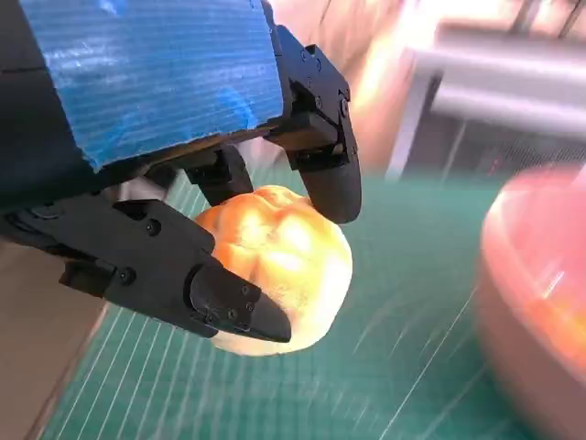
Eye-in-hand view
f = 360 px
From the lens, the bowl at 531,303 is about 148 mm away.
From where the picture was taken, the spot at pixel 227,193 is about 142 mm away.
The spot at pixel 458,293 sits 274 mm from the camera.
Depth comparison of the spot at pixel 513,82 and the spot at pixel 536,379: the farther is the spot at pixel 513,82.
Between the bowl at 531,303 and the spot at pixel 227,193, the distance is 133 mm.
